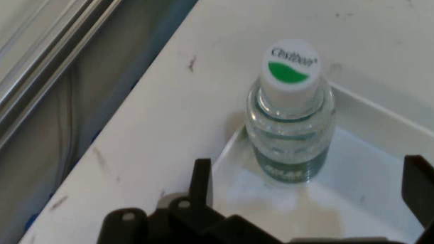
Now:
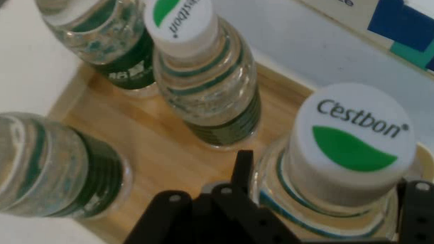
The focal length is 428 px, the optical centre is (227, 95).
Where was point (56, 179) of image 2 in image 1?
out of view
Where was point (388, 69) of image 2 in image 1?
out of view
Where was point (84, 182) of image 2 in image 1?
out of view
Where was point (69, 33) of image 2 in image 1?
out of view
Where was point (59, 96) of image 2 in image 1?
out of view
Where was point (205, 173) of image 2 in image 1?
out of view
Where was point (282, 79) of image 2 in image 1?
out of view
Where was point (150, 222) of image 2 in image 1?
on the gripper
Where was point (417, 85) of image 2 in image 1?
out of view
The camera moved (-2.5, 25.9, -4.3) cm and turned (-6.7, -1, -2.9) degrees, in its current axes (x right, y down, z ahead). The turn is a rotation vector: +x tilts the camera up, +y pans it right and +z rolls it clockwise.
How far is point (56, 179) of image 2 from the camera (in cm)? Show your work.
In image 1: out of view, so can't triangulate
Estimated depth ≈ 24.4 cm
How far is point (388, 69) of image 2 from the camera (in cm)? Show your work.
In image 1: out of view, so can't triangulate
Estimated depth ≈ 36.2 cm
